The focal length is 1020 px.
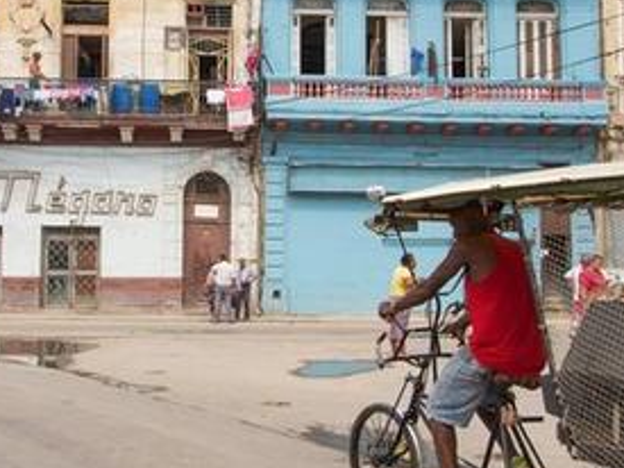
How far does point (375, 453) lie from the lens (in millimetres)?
6534

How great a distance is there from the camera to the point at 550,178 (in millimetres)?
4975

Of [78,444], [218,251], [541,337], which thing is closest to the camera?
[541,337]

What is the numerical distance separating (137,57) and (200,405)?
17627mm

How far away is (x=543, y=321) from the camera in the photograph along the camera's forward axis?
5.29m

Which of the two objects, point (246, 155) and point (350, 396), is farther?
point (246, 155)

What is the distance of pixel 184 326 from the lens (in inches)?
890

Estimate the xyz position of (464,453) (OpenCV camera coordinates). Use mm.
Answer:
(1261, 1819, 8667)

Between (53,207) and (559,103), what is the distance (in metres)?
13.4

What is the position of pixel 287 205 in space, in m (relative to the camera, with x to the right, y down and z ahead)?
(-0.66, -0.75, 26.53)

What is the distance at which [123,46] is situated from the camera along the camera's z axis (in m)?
26.8

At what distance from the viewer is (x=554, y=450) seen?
866cm

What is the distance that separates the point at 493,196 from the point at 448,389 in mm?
1094

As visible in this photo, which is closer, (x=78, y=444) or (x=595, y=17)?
(x=78, y=444)

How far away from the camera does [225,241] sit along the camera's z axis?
88.0 ft

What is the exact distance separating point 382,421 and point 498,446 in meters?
0.92

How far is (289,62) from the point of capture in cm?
2670

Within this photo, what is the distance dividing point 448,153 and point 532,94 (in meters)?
2.65

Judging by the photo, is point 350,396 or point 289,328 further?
point 289,328

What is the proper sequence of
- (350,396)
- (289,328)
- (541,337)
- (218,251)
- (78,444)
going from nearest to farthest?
(541,337) < (78,444) < (350,396) < (289,328) < (218,251)

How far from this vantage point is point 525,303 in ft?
18.4

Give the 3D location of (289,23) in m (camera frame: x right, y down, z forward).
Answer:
(-0.61, -5.58, 26.72)

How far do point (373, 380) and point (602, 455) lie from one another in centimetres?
885
